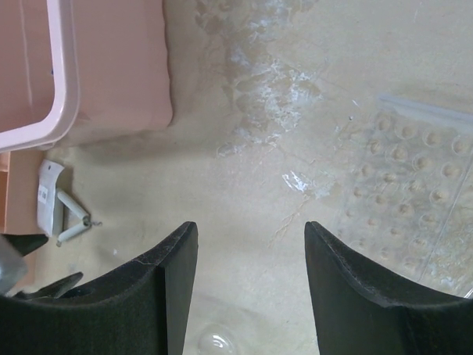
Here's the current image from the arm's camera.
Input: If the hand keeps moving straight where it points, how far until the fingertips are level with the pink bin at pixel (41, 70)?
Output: 11.5 inches or so.
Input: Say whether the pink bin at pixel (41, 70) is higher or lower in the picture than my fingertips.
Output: In the picture, the pink bin at pixel (41, 70) appears higher than the fingertips.
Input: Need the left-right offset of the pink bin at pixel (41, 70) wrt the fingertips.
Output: Close to 10.2 inches left.
